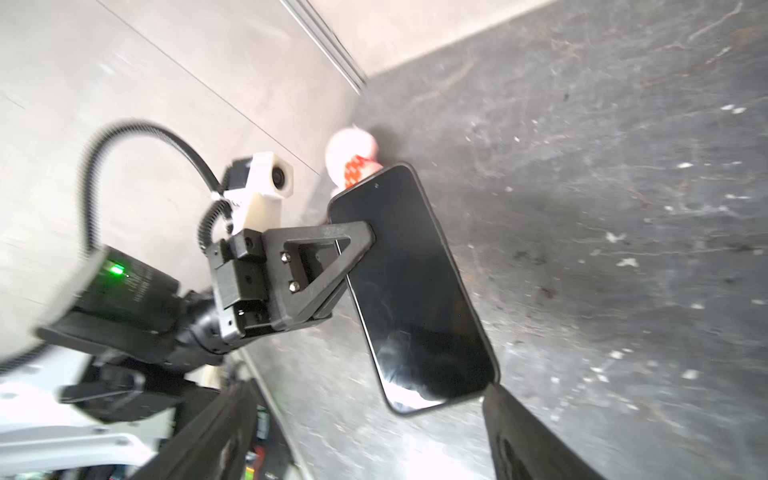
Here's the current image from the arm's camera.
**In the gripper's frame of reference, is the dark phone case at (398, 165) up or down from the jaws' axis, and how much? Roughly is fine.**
Up by 5 cm.

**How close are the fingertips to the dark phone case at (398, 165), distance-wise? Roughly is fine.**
14 cm.

